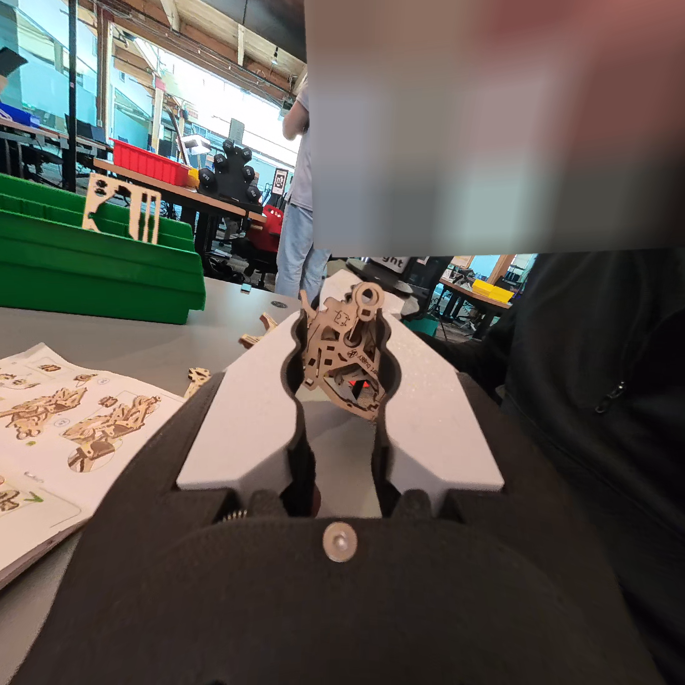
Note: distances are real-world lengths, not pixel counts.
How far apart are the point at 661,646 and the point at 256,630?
0.197m

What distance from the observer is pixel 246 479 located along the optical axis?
63mm

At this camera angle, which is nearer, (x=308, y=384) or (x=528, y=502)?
(x=528, y=502)

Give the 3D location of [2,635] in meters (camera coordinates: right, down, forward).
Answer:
(-0.137, 0.118, 0.116)

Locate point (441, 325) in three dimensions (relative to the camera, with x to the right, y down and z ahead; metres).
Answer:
(1.328, -0.227, 3.842)

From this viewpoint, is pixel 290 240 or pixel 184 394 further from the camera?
pixel 290 240

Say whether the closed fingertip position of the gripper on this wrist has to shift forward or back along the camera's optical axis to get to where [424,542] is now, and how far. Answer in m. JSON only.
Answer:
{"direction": "back", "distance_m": 0.103}

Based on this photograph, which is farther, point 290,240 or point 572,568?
point 290,240

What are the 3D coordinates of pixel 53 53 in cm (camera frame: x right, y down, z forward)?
(-450.2, -450.2, 447.9)

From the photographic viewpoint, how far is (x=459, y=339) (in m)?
3.635

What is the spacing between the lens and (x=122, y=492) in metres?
0.060

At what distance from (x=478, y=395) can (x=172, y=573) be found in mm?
80

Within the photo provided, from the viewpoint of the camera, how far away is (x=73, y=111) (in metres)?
2.477

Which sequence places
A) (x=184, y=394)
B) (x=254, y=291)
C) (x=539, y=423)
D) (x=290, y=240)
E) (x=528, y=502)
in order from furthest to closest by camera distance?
(x=290, y=240) > (x=254, y=291) > (x=184, y=394) > (x=539, y=423) > (x=528, y=502)

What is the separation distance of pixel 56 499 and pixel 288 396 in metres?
0.176

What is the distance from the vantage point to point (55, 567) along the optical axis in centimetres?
13.9

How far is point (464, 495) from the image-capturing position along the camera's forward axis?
0.060 meters

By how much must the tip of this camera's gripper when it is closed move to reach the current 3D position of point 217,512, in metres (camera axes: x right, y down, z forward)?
(-0.025, 0.049, -0.094)

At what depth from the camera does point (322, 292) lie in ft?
0.684

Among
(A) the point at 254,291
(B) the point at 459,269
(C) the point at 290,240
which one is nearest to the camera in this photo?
(A) the point at 254,291

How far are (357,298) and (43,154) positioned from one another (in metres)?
4.842

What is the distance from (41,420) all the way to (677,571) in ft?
1.191

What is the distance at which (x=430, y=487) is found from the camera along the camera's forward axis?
0.063 meters

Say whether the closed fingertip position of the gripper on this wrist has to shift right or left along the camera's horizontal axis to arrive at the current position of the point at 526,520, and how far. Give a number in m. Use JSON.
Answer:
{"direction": "right", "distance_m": 0.035}

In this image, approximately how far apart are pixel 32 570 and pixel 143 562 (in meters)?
0.155

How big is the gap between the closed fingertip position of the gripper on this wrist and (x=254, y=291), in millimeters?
513

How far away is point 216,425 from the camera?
0.245ft
